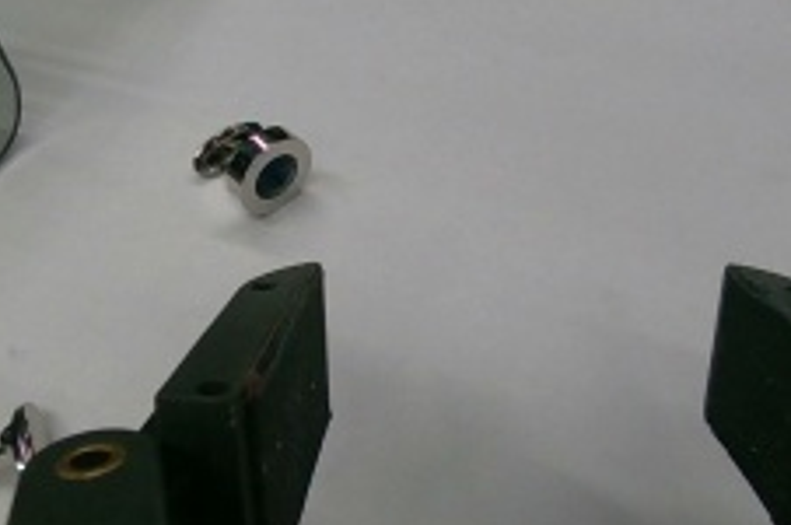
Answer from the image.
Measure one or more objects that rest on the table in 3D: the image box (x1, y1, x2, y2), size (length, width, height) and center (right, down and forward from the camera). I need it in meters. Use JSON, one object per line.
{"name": "silver cufflink", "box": [192, 122, 312, 217], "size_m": [0.024, 0.017, 0.017], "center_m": [-0.031, -0.022, 0.163]}

